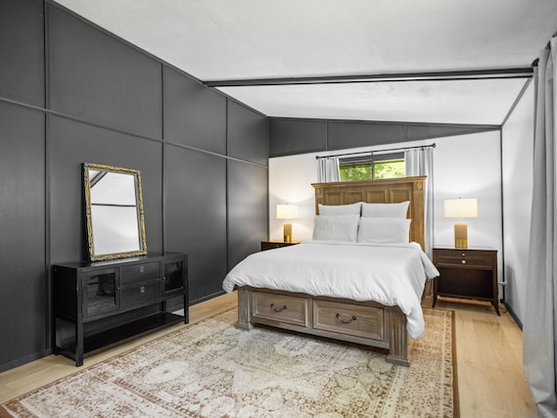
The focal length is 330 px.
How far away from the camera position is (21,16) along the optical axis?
2.53 metres

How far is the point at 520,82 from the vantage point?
3.03 metres

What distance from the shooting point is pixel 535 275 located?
2.11 m

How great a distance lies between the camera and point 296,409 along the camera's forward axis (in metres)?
1.94

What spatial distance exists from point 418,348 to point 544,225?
1411 millimetres

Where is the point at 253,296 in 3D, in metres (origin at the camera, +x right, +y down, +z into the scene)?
(-0.26, 0.88, 3.29)

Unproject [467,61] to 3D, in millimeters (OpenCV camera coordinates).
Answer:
(1551, -1217, 2754)

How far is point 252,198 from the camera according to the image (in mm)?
5560

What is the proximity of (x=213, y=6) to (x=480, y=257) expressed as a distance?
383 centimetres

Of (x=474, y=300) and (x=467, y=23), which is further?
(x=474, y=300)

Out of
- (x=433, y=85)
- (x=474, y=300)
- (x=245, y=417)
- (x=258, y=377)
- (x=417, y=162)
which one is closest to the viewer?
(x=245, y=417)

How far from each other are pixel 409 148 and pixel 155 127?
3583 mm

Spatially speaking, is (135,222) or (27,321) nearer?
(27,321)

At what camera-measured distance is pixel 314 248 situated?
150 inches

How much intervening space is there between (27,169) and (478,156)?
511 cm

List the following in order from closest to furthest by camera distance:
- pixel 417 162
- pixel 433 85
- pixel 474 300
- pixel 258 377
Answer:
pixel 258 377, pixel 433 85, pixel 474 300, pixel 417 162

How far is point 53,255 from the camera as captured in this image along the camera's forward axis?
275cm

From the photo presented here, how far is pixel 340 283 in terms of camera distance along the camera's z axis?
9.02ft

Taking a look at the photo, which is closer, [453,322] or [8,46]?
[8,46]

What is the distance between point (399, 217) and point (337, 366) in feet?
8.44

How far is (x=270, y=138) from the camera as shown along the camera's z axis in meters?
6.07

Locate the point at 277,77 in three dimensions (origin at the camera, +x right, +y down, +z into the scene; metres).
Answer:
(-0.02, -1.58, 3.93)

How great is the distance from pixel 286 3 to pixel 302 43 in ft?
1.93
